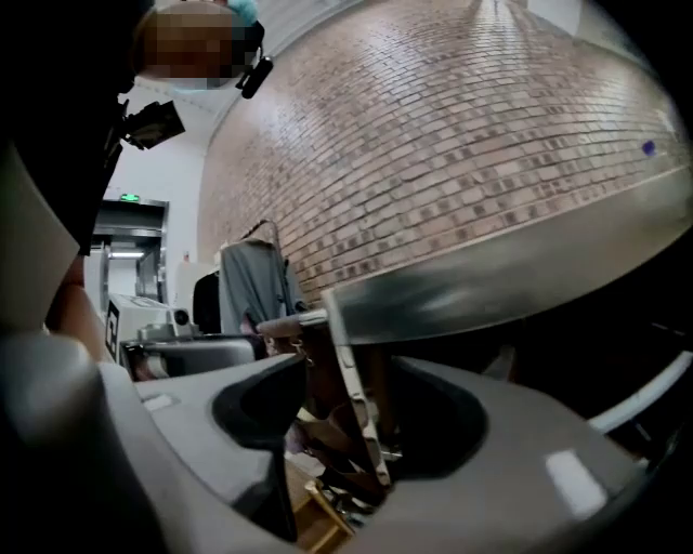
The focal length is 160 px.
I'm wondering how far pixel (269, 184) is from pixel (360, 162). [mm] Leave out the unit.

760

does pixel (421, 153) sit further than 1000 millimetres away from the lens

no

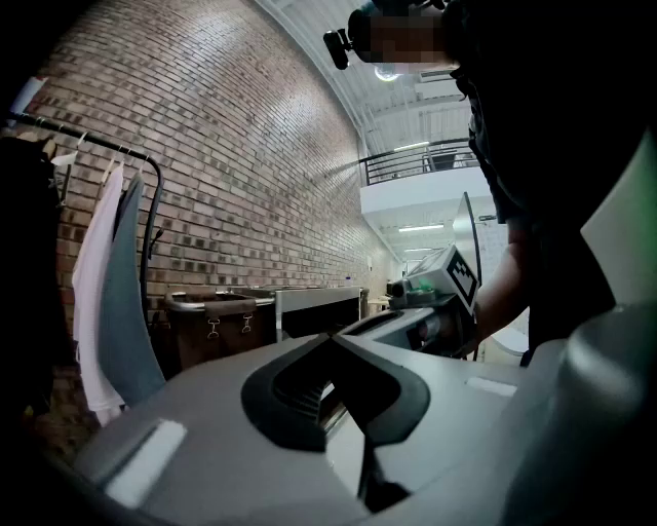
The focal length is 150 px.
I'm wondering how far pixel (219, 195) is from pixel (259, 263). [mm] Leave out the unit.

496

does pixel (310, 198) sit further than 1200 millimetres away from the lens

yes

